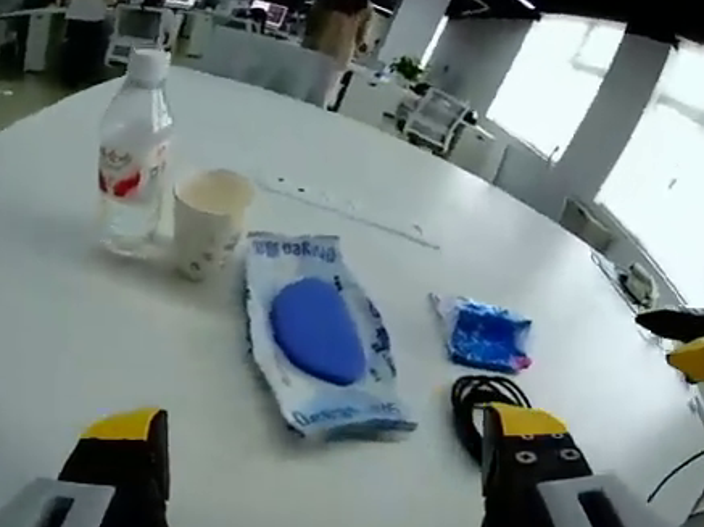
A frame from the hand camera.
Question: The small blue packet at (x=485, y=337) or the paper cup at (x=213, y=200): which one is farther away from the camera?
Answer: the small blue packet

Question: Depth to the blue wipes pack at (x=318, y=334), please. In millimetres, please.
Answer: around 277 millimetres

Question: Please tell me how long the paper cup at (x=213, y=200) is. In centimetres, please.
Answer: around 8.7 centimetres

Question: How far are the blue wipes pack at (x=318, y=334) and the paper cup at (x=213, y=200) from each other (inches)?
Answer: around 5.5 inches

